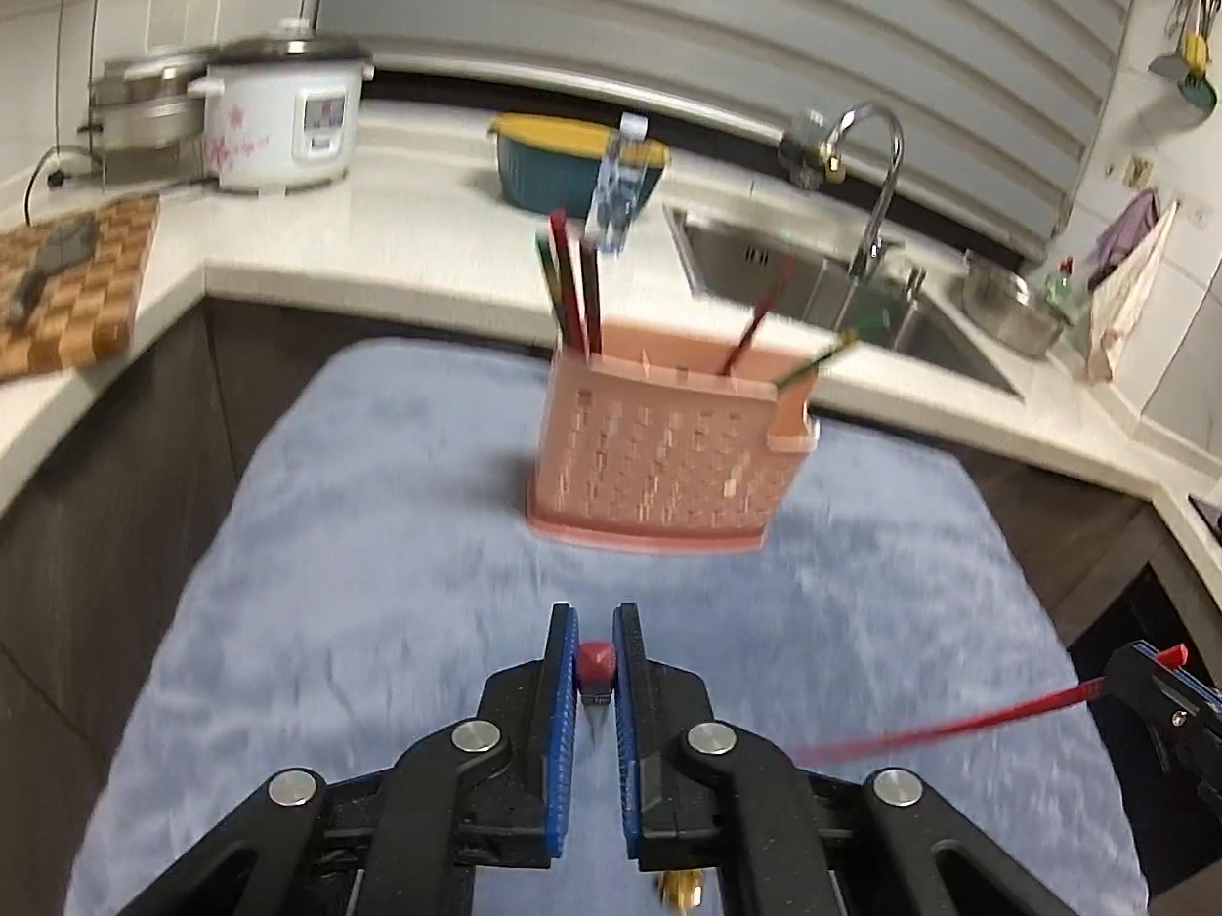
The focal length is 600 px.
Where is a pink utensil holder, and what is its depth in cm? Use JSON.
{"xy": [660, 452], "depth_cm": 38.0}
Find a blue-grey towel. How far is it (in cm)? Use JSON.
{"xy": [373, 571], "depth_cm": 36.2}
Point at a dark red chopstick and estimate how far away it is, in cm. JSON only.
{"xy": [747, 338], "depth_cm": 39.7}
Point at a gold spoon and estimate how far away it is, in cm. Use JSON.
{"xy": [677, 885], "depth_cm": 23.9}
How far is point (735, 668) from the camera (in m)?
0.362
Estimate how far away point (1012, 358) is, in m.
0.930
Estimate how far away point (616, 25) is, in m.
0.885
